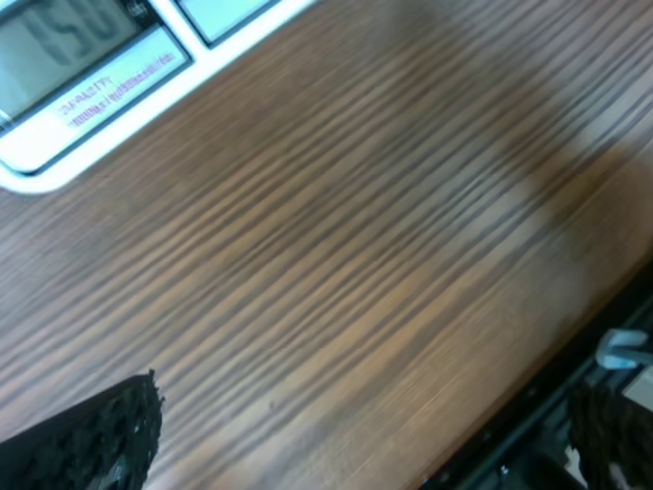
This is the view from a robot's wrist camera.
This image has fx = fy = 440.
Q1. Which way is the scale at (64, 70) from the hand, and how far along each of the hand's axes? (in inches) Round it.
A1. 4 left, then 2 up, then 3 forward

